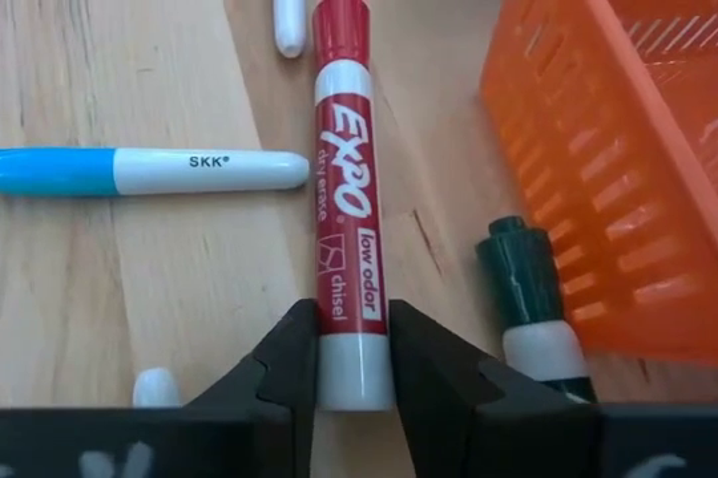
Prompt: If the blue-capped marker at <129, 169> rolls and bumps the red EXPO marker at <341, 199>, does the red EXPO marker at <341, 199> get pushed left or right as the camera sees it?
Response: right

Prompt: Would a leftward swipe starting at the red EXPO marker at <341, 199>, as seen by the camera, head toward the blue-capped marker at <129, 169>?
Response: yes

Prompt: If one sentence says the orange bin at <628, 173> is not left of centre and another says the orange bin at <628, 173> is not right of centre, which sentence is wrong, the first or the second?
Response: the second

